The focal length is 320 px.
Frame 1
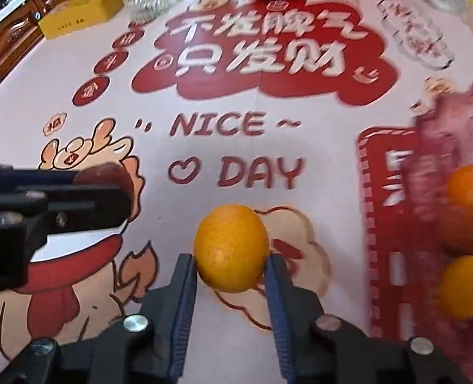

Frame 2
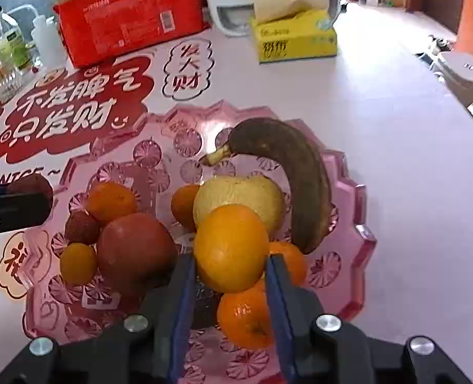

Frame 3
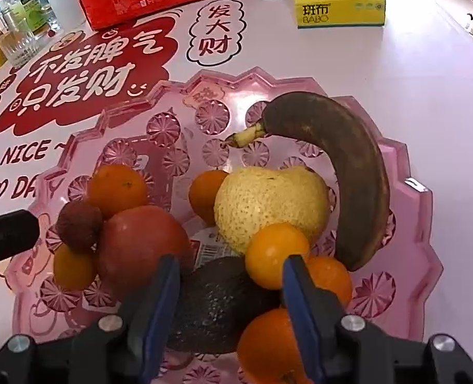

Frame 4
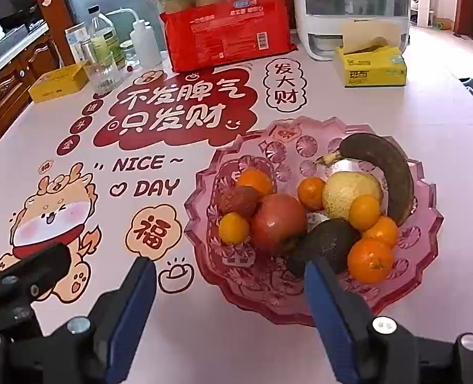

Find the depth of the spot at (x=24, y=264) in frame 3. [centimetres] roughly 18.0 cm
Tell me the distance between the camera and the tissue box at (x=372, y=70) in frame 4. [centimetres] roughly 53.4 cm
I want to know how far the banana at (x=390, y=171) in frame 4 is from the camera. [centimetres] roughly 32.8 cm
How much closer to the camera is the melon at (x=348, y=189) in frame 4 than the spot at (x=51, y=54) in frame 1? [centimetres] 18.3 cm
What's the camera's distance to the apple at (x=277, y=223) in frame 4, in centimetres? roughly 32.0 cm
